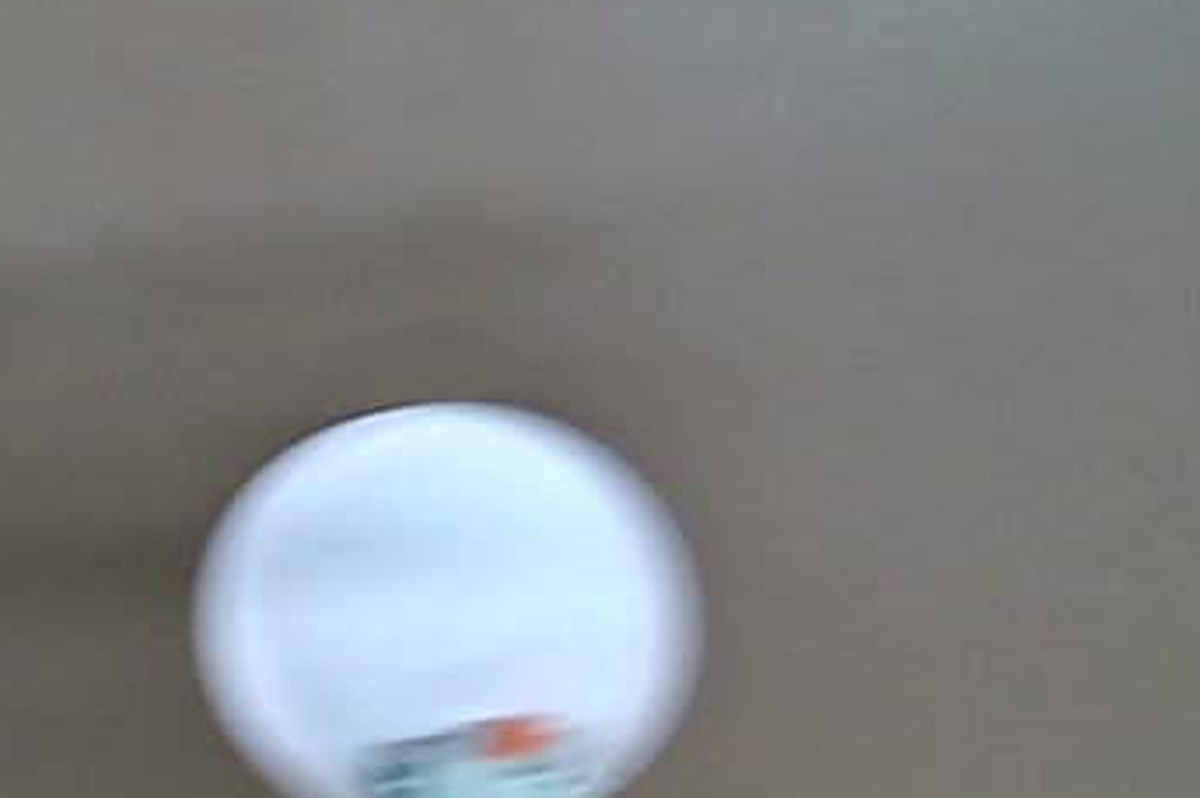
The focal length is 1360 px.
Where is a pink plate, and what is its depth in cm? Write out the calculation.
Pixel: (432, 582)
Opposite edges: (194, 623), (701, 623)
Apparent size = 701 - 194 = 507 px
Actual size ~ 20.8 cm
Distance = focal length * actual size / apparent size = 1360 * 20.8 / 507 = 55.8 cm
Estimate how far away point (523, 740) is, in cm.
54.5
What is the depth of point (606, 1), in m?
0.475
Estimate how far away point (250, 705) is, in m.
0.552
